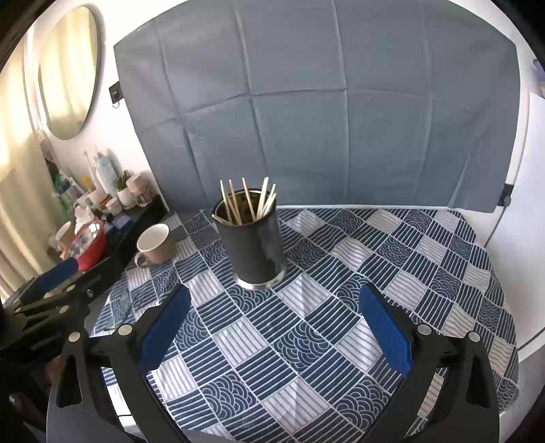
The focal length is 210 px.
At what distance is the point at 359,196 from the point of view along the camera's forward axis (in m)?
0.530

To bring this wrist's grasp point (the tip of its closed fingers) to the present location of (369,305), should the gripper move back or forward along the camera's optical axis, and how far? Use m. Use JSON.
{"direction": "back", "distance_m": 0.030}

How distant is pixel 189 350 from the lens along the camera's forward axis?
12.44 inches

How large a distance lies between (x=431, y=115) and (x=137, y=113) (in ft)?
2.552

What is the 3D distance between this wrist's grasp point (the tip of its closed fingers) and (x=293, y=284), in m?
0.290

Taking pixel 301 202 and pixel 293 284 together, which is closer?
pixel 293 284

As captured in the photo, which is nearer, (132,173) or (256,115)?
(256,115)

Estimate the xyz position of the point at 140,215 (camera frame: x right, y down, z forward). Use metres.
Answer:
(-0.415, -0.035, 0.570)

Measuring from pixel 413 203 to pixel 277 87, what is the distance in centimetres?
47.8

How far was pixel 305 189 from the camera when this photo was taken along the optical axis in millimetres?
547

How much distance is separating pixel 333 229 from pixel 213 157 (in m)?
0.362

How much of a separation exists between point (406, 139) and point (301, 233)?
0.353 metres

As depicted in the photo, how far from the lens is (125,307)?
392 mm

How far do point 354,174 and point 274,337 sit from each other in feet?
1.353

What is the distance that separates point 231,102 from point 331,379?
0.576 meters

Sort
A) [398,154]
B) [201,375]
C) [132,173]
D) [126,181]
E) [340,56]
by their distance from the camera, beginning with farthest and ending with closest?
[132,173] > [126,181] > [398,154] > [340,56] > [201,375]

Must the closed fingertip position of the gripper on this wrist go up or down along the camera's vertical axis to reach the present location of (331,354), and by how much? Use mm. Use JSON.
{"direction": "down", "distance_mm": 170}

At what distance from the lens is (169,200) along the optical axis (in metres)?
0.660

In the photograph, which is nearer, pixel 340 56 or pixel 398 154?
pixel 340 56

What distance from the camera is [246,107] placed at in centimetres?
42.0

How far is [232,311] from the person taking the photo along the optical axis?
1.231 feet

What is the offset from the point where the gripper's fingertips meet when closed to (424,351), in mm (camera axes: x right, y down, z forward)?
(55, 9, -78)

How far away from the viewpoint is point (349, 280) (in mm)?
389

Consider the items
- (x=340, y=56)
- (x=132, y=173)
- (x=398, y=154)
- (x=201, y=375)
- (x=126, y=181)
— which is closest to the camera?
(x=201, y=375)

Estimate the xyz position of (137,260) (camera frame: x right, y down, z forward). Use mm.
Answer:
(-333, 84, 437)

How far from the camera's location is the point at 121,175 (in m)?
0.614

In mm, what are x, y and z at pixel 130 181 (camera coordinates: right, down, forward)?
(-459, -146, 557)
